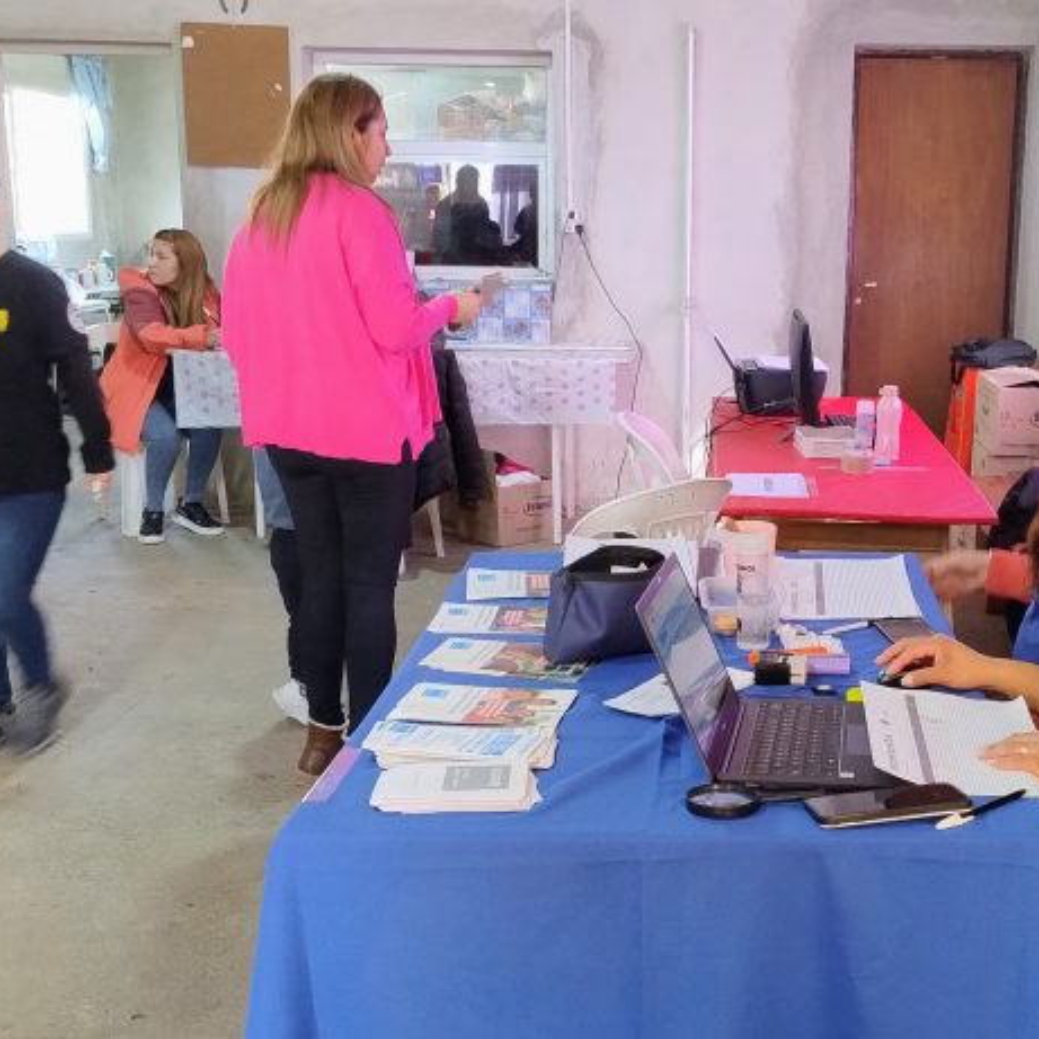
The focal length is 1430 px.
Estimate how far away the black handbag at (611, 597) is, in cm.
200.8
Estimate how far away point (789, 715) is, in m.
1.74
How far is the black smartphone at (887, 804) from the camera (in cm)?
153.4
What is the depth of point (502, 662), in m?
2.03
